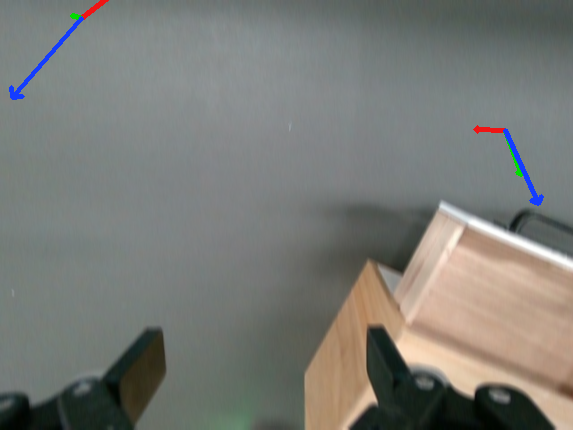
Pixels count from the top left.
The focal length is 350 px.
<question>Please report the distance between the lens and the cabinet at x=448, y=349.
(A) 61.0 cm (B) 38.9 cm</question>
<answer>B</answer>
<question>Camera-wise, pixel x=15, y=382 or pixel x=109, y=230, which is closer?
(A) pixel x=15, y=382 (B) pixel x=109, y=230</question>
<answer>B</answer>
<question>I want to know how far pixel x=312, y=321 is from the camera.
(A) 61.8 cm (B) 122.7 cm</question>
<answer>A</answer>
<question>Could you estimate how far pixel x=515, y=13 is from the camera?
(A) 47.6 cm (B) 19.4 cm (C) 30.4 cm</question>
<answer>A</answer>
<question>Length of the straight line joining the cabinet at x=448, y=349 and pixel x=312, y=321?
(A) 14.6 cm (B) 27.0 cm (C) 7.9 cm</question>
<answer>B</answer>
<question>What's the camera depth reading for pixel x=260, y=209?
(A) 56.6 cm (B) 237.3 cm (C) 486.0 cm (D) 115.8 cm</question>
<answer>A</answer>
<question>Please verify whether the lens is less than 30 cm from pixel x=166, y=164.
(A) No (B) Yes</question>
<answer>A</answer>
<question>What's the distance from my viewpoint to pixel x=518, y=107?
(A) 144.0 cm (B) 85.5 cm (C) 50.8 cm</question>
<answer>C</answer>
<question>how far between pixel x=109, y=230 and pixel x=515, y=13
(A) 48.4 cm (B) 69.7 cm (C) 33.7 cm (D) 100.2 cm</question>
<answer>B</answer>
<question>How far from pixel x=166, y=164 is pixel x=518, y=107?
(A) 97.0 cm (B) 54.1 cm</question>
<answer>B</answer>
